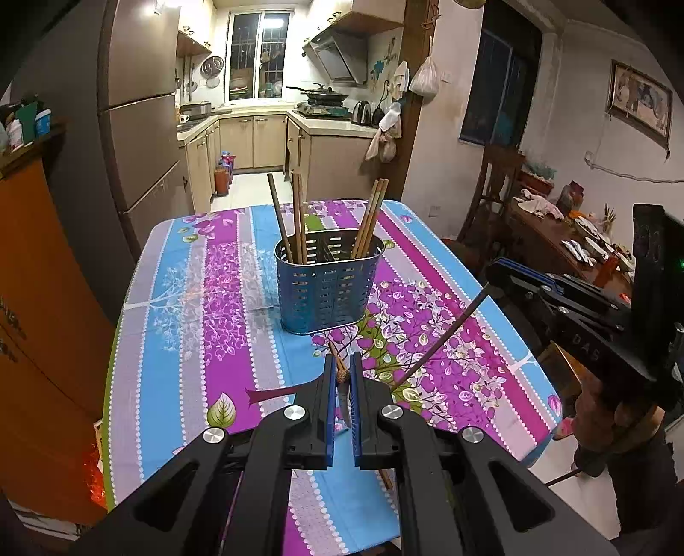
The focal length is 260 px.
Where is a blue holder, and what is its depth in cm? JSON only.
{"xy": [326, 290], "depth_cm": 36.3}
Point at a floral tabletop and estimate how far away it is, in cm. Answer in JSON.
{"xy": [204, 300], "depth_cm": 44.0}
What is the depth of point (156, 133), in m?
0.698
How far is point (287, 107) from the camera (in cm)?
250.0
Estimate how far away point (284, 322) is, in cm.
41.4
